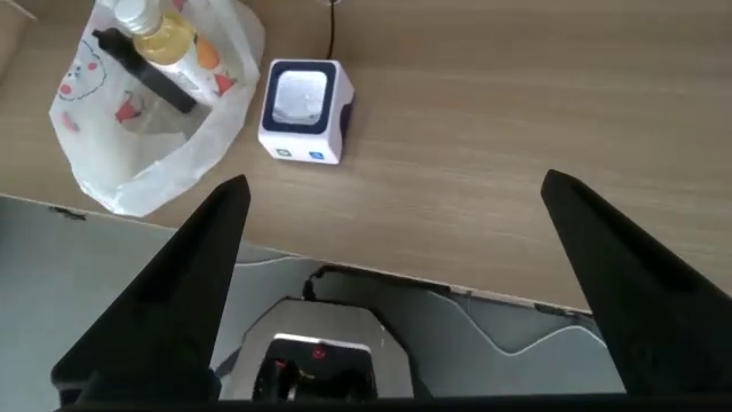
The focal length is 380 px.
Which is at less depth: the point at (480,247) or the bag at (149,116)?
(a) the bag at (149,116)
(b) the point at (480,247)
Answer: b
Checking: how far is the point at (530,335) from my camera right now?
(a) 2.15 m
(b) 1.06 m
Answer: b
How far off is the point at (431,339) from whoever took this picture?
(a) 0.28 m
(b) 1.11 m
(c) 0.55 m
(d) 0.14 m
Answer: b
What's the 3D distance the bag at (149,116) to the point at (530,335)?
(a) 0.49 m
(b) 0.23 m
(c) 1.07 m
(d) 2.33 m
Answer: c
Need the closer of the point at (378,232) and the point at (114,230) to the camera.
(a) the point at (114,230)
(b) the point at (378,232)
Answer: b
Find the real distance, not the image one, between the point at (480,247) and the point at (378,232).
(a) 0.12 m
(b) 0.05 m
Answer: a
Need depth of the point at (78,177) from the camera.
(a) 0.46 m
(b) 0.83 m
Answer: a
